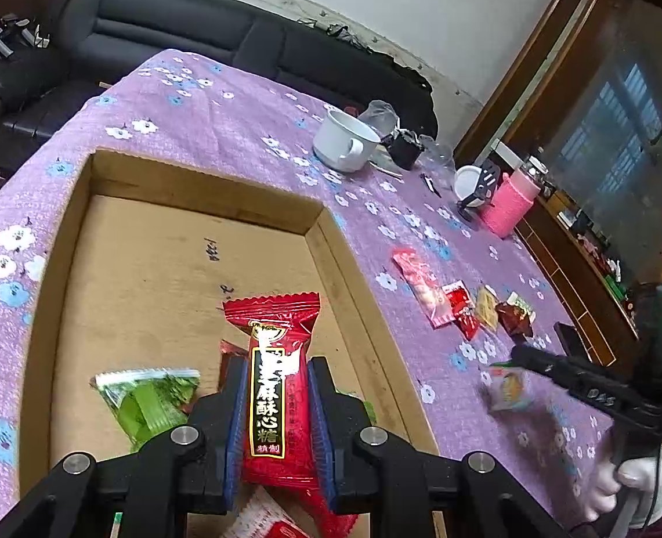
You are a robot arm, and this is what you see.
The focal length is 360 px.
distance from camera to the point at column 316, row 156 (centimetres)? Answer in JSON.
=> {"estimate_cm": 49.0}
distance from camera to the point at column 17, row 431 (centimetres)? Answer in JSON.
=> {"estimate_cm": 7.9}
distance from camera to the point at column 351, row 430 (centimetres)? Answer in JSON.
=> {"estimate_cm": 8.3}
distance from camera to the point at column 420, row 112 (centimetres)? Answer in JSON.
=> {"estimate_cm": 163.1}
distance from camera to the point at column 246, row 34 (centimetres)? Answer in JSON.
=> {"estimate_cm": 119.7}
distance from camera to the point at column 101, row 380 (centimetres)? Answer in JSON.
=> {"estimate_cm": 14.0}
